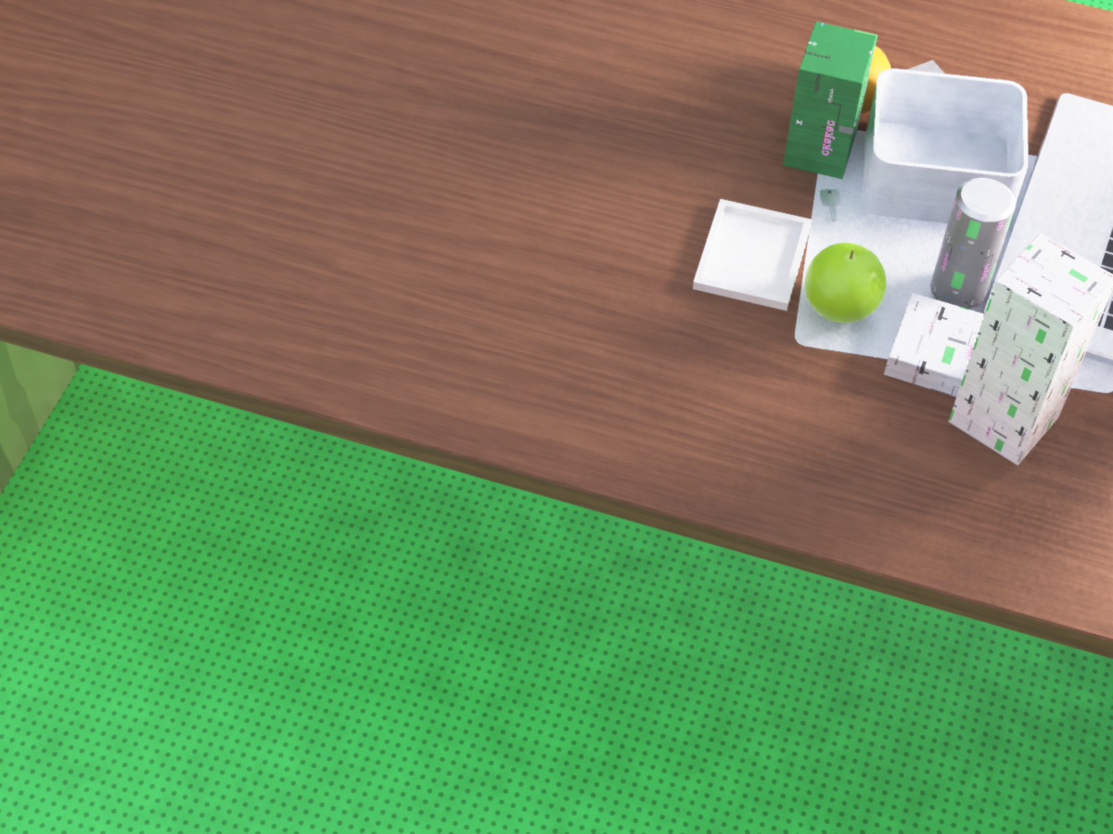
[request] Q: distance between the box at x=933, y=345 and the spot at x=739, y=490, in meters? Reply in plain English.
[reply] Straight line: 0.2 meters.
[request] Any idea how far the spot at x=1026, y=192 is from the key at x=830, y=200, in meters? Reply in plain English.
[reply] Approximately 0.2 meters.
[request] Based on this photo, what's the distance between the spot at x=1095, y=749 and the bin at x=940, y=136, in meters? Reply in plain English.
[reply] The distance is about 0.8 meters.
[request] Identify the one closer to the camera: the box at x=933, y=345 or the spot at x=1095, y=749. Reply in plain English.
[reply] That's the box at x=933, y=345.
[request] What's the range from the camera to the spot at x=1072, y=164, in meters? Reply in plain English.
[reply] Around 1.8 meters.
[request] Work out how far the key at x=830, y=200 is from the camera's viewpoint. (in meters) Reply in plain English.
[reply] Somewhere near 1.8 meters.
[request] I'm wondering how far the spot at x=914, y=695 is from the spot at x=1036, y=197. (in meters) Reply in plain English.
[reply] Roughly 0.7 meters in a straight line.
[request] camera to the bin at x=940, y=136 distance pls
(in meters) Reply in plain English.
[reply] Approximately 1.8 meters.
